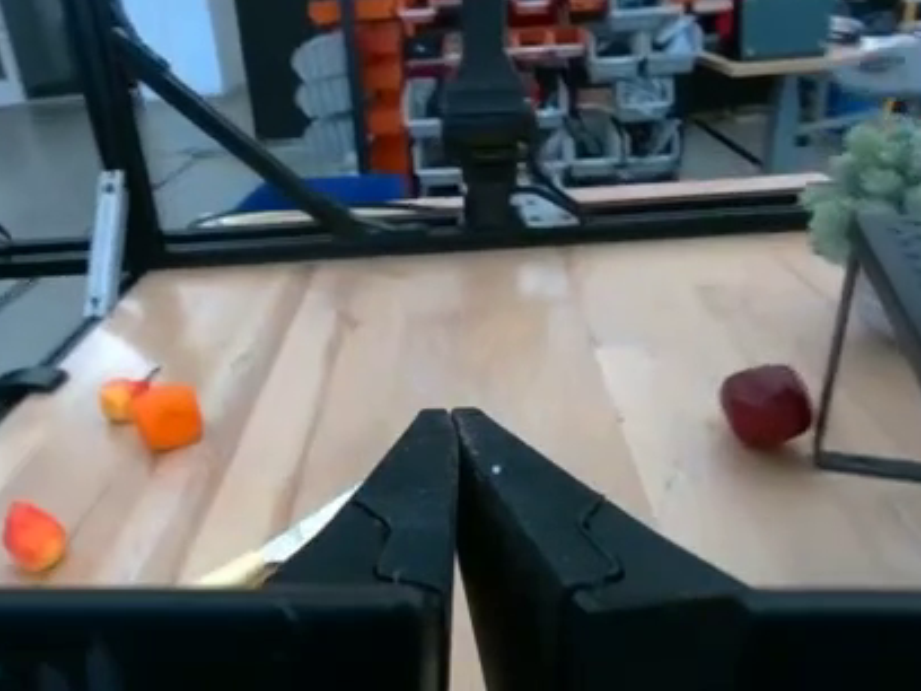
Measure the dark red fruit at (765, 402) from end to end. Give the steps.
Physical size ~ 4.6 cm
Edge pixels: (755, 366), (778, 448)
Size in the image = sqrt((778 - 755)**2 + (448 - 366)**2) = 85 px
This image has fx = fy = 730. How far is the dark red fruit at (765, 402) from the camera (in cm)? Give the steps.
Depth = focal length * physical size / size in the image = 730 * 4.6 / 85 = 39.5 cm
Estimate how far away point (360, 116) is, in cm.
280.0
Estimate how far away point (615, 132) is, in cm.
230.4
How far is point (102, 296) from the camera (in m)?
0.680
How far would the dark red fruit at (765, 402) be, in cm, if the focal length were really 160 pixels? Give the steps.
Depth = focal length * physical size / size in the image = 160 * 4.6 / 85 = 8.7 cm
